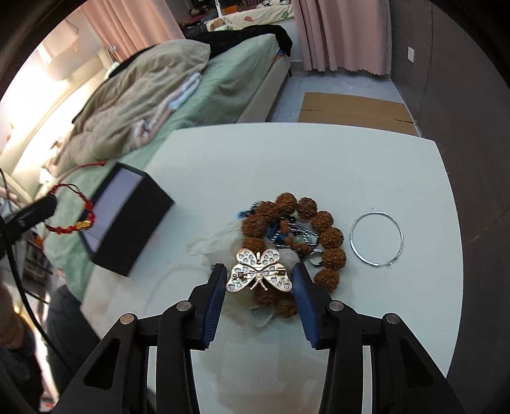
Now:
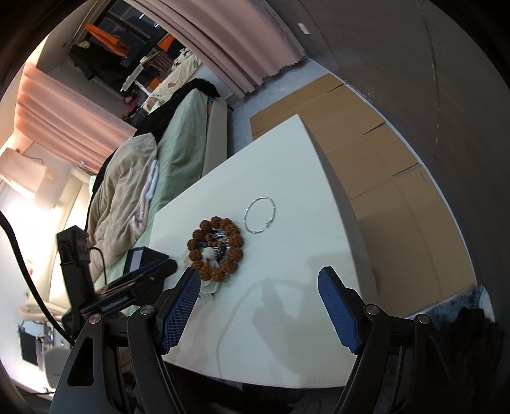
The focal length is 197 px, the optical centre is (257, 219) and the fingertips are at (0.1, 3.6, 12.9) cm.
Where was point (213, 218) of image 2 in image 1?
[302, 199]
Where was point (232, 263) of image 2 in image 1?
[321, 290]
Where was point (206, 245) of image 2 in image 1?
[274, 236]
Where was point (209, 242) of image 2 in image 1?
[284, 235]
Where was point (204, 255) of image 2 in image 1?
[279, 259]
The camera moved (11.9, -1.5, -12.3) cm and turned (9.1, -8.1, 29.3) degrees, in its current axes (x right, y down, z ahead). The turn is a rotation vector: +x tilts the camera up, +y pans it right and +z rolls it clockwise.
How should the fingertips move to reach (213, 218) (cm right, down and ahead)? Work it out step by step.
Same point in image 1: (302, 199)
Lens distortion: small
Corrected for the turn = (302, 199) rotated by (-9.1, 8.1, -29.3) degrees = (322, 202)
Disparity in x = 322 - 213 = 109 px
Pixels from centre = 322 - 257 = 65 px
Depth = (focal length * move right - pixels from centre * move ahead) / disparity = (197 * 11.9 - 65 * (-12.3)) / 109 = (2344.3 - (-799.5)) / 109 = 3143.8 / 109 = 28.8 cm
Right of the camera ~ -6.6 cm
Down from the camera ~ -0.1 cm
From the fingertips = (right, down, depth) - fingertips = (-6.6, -0.1, 28.8) - (0.1, 3.6, 12.9) = (-6.7, -3.7, 15.9) cm
Between the fingers? no
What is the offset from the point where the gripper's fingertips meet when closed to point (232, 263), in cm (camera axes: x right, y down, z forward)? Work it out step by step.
Same point in image 1: (321, 290)
Lens distortion: small
Corrected for the turn = (321, 290) rotated by (-9.1, 8.1, -29.3) degrees = (397, 278)
Disparity in x = 397 - 232 = 165 px
Pixels from centre = 397 - 257 = 140 px
Depth = (focal length * move right - pixels from centre * move ahead) / disparity = (197 * 11.9 - 140 * (-12.3)) / 165 = (2344.3 - (-1722)) / 165 = 4066.3 / 165 = 24.6 cm
Right of the camera ~ -3.2 cm
Down from the camera ~ 5.7 cm
From the fingertips = (right, down, depth) - fingertips = (-3.2, 5.7, 24.6) - (0.1, 3.6, 12.9) = (-3.3, 2.1, 11.7) cm
Between the fingers? no
